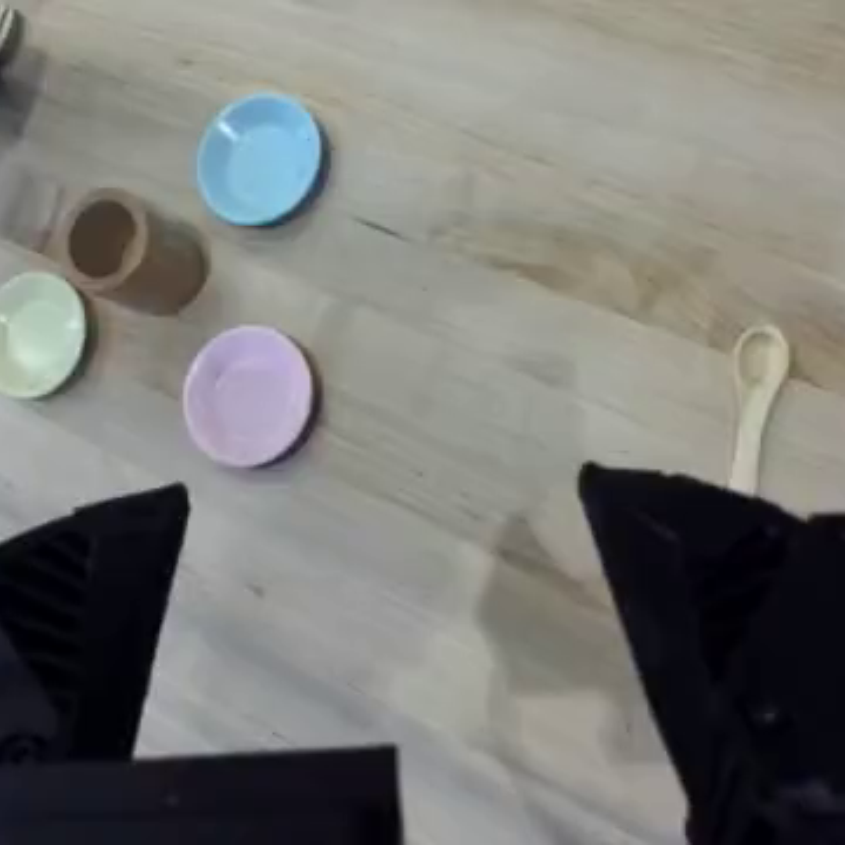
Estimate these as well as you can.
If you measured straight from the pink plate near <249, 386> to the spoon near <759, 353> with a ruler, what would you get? 26.3 cm
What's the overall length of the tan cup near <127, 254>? 8.2 cm
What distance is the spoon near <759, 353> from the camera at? 40.3 cm
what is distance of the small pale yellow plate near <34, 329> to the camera 53.6 cm
